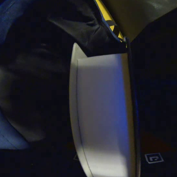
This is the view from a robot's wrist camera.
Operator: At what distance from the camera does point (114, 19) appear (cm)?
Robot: Maybe 30.4 cm.
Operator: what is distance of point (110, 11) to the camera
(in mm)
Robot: It's about 273 mm away.
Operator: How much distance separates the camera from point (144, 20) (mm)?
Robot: That's 248 mm.
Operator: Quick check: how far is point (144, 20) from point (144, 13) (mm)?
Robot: Best guess: 34 mm.
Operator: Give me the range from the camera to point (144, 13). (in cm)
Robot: The camera is 21.9 cm from point (144, 13).
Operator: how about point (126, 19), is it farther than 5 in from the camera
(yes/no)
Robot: Yes
